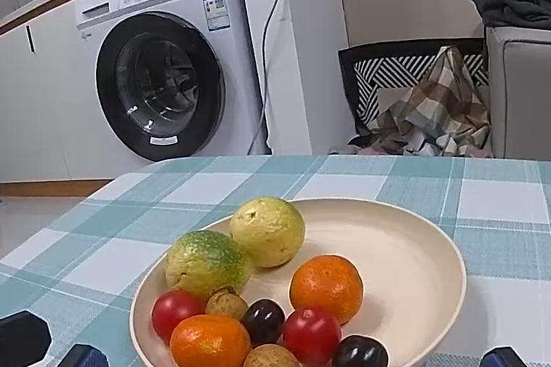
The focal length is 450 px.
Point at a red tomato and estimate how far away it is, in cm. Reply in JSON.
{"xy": [310, 331], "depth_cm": 20.7}
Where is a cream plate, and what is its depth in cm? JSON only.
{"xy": [411, 269], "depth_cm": 27.6}
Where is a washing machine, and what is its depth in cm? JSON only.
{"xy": [190, 59], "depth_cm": 123.5}
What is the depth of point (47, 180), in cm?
181.2
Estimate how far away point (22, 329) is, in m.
0.13
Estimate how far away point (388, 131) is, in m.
1.59
